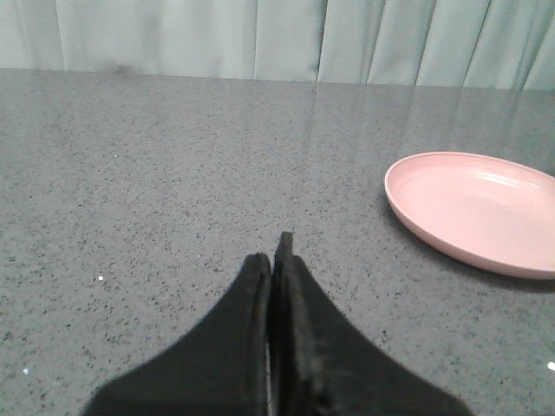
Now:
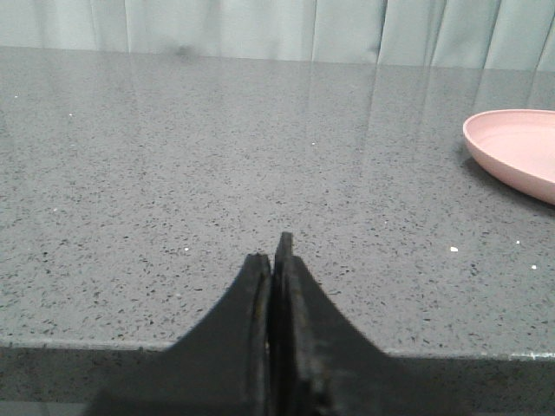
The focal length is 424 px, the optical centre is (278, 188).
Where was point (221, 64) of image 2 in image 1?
[162, 84]
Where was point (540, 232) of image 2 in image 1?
[443, 290]
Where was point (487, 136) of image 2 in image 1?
[408, 179]
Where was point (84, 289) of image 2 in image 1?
[28, 392]
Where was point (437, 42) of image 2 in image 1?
[373, 61]
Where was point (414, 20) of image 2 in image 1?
[351, 40]
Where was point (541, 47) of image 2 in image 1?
[467, 64]
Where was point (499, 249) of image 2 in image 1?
[407, 312]
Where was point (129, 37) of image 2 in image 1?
[64, 54]
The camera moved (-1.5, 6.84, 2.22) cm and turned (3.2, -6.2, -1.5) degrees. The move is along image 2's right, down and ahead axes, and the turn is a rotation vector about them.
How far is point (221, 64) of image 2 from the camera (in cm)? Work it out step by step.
In image 1: (162, 84)
Lens distortion: small
Corrected for the turn = (162, 84) rotated by (-3.2, 6.2, 1.5) degrees = (213, 109)
Shift in y = 109 − 64 = 45 px
Pixels from centre = 109 − 188 = -79 px
Depth = (focal length × move down − pixels from centre × move ahead) / shift = (424 × 6.84 − (-79) × 2.22) / 45 = (2900.16 − (-175.38)) / 45 = 3075.54 / 45 = 68.3 cm
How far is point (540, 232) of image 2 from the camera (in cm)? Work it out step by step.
In image 1: (443, 290)
Lens distortion: small
Corrected for the turn = (443, 290) rotated by (-3.2, 6.2, 1.5) degrees = (498, 327)
Shift in y = 327 − 232 = 95 px
Pixels from centre = 327 − 188 = 139 px
Depth = (focal length × move down − pixels from centre × move ahead) / shift = (424 × 6.84 − 139 × 2.22) / 95 = (2900.16 − 308.58) / 95 = 2591.58 / 95 = 27.3 cm
